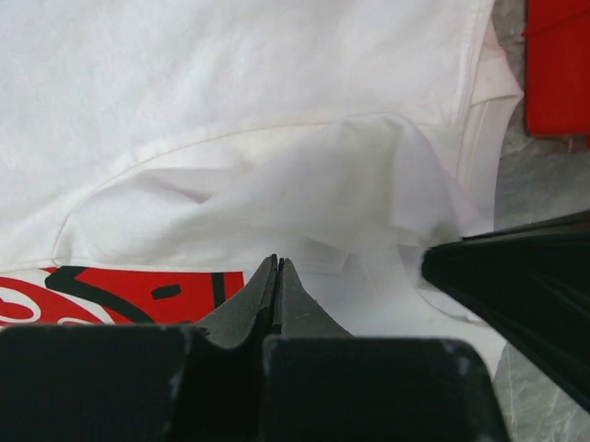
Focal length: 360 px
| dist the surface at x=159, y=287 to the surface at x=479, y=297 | 15 centimeters |
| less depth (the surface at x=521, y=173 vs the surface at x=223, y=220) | The surface at x=223, y=220 |
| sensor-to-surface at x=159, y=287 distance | 19 centimeters |
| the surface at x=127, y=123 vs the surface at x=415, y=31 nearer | The surface at x=127, y=123 |
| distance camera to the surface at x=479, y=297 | 13 centimeters |
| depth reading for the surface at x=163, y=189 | 18 centimeters |
